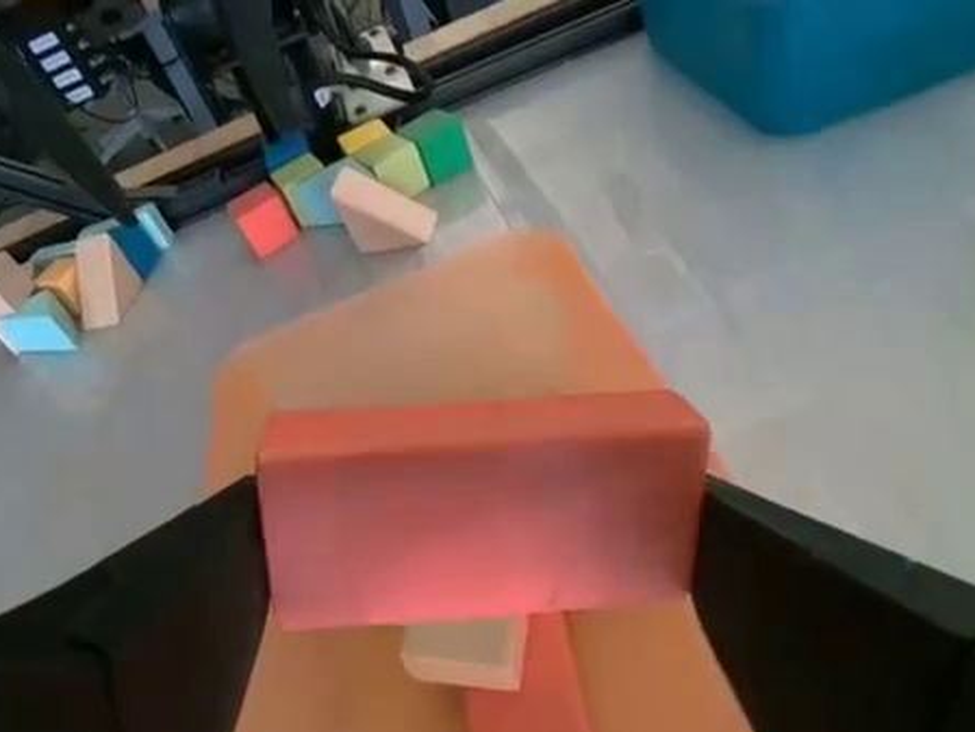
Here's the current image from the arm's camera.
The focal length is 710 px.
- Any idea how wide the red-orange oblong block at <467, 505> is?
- About 30 mm.
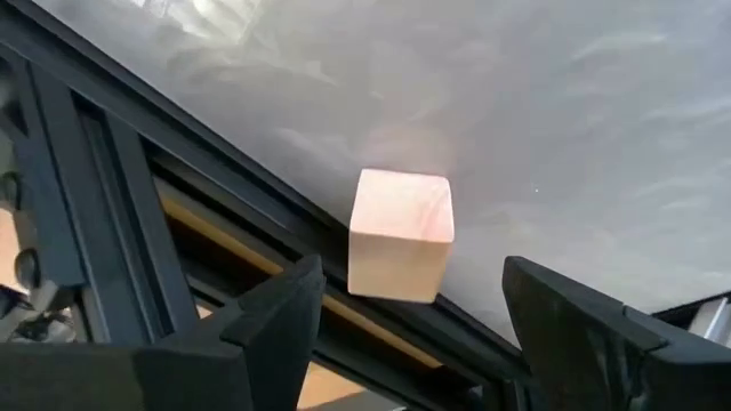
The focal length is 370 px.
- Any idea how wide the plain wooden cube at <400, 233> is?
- About 29 mm.
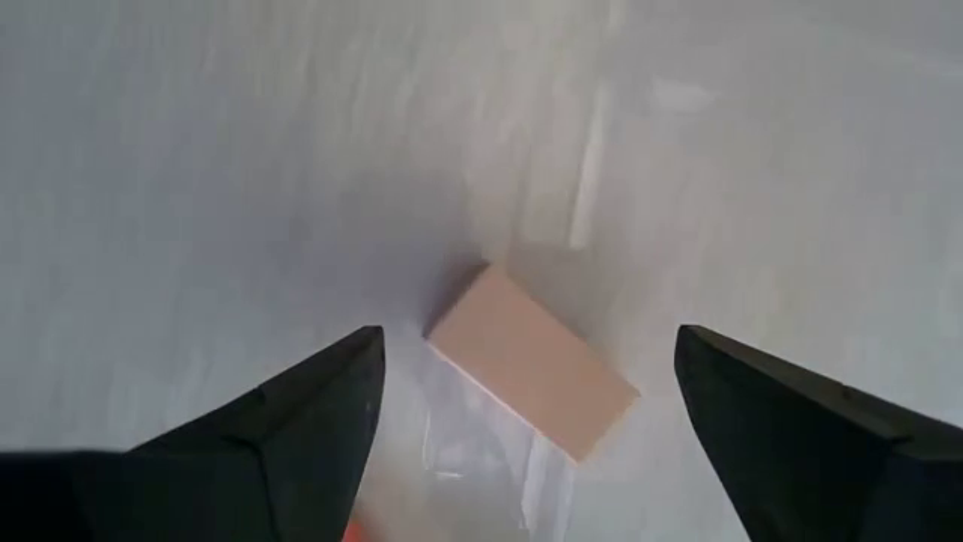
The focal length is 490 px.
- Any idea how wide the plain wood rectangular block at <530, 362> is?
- About 30 mm.
